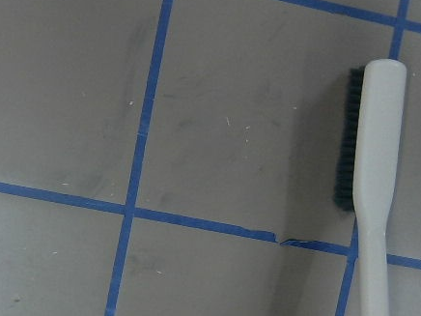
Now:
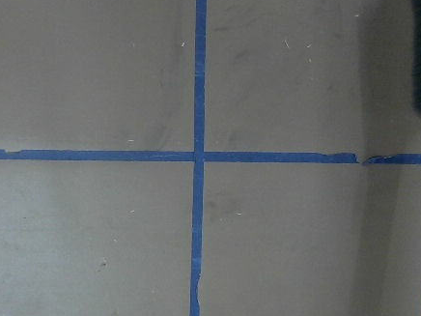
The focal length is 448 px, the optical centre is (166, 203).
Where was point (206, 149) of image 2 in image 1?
[137, 205]
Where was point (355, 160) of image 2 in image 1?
[274, 240]
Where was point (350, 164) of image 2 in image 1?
[269, 243]
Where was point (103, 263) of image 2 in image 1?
[17, 299]
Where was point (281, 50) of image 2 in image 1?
[222, 126]
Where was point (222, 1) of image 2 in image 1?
[175, 71]
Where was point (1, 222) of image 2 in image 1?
out of view
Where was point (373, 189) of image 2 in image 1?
[286, 269]
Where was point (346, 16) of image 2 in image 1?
[285, 107]
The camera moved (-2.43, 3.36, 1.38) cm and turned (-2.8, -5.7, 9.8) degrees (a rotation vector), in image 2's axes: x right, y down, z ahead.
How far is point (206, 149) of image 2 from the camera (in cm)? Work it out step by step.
Same point in image 1: (137, 205)
Lens distortion: small
Without the rotation = (137, 205) rotated by (2.8, 5.7, -9.8) degrees = (180, 184)
Shift in y = 184 − 149 = 35 px
Pixels from centre = 184 − 203 = -19 px
Depth = (focal length × move down − pixels from centre × move ahead) ÷ shift = (448 × 3.36 − (-19) × 1.38) ÷ 35 = (1505.28 − (-26.22)) ÷ 35 = 1531.5 ÷ 35 = 43.8 cm
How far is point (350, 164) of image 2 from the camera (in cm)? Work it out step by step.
Same point in image 1: (269, 243)
Lens distortion: small
Without the rotation = (269, 243) rotated by (2.8, 5.7, -9.8) degrees = (320, 199)
Shift in y = 199 − 164 = 35 px
Pixels from centre = 199 − 203 = -4 px
Depth = (focal length × move down − pixels from centre × move ahead) ÷ shift = (448 × 3.36 − (-4) × 1.38) ÷ 35 = (1505.28 − (-5.52)) ÷ 35 = 1510.8 ÷ 35 = 43.2 cm
